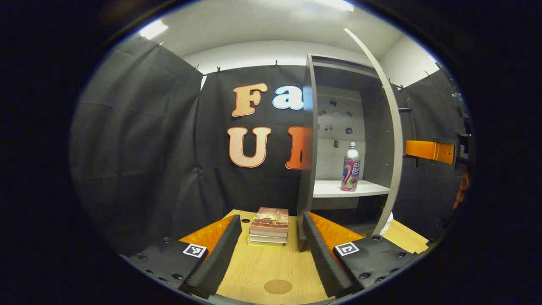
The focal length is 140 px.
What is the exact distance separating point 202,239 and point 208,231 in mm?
16

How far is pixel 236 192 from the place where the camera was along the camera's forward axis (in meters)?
0.912

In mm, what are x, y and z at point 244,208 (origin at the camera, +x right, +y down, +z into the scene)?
(-180, 443, 895)

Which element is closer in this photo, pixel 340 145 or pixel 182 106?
pixel 340 145

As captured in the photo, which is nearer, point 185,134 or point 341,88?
point 341,88

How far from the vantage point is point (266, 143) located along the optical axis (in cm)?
87.0

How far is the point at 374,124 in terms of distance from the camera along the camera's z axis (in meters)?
0.512

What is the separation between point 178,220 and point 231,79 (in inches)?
51.90

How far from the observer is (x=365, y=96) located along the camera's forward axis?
56.4cm

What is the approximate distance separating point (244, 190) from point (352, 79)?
1.008 meters

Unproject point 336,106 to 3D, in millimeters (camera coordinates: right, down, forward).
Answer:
(380, -304, 661)

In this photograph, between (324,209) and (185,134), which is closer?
(324,209)

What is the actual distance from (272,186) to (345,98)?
776 mm

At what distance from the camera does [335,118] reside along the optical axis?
66.3cm

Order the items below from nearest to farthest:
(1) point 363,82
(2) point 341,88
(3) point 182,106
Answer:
(1) point 363,82 → (2) point 341,88 → (3) point 182,106

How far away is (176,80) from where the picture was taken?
0.709 m

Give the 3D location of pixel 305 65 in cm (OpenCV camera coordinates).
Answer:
(29.1, -82.9, 87.1)

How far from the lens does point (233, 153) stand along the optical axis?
904 mm

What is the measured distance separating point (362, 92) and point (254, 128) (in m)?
0.757

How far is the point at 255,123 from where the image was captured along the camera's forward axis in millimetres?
891

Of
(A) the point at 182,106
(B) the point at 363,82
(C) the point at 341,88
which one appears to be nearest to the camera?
(B) the point at 363,82

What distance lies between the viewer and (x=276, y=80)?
0.890 metres

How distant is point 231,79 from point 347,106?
89.8 cm
